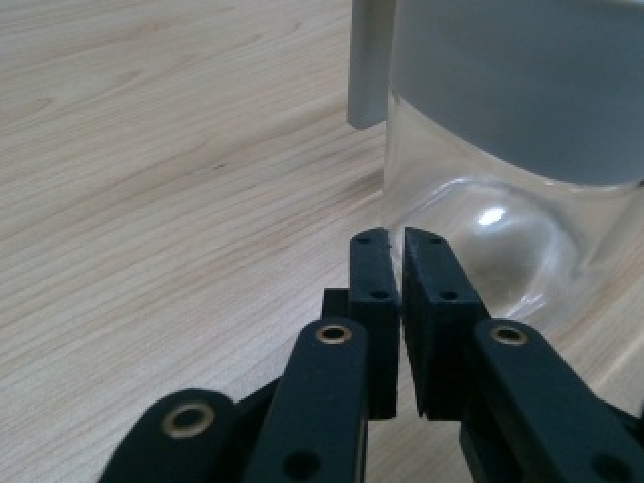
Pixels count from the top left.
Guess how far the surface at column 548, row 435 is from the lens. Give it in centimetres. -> Roughly 5 centimetres from the viewpoint.
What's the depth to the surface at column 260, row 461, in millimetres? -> Roughly 48 millimetres.
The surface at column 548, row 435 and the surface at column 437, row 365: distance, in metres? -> They're about 0.03 metres apart.
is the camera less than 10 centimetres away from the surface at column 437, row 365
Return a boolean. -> true
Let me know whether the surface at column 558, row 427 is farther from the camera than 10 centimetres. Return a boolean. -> false
